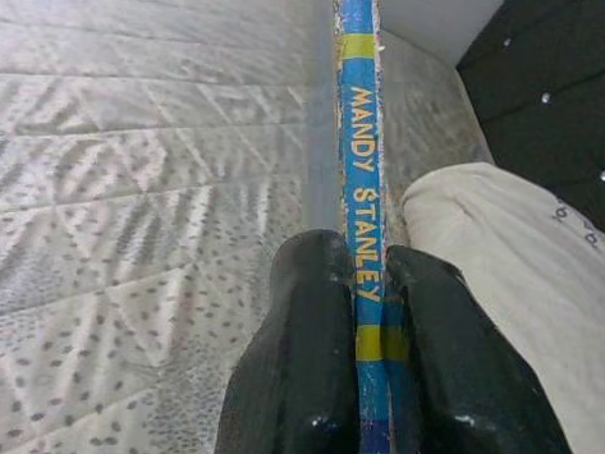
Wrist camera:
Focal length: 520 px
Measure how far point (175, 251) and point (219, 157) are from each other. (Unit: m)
Around 0.183 m.
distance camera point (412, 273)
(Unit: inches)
Its depth is about 3.2 in.
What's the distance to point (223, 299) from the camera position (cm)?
I'd estimate 54.4 cm.
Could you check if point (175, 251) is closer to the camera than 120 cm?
yes
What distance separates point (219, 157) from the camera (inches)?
The depth is 27.3 in.
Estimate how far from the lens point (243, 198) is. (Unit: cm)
66.4 cm or so.
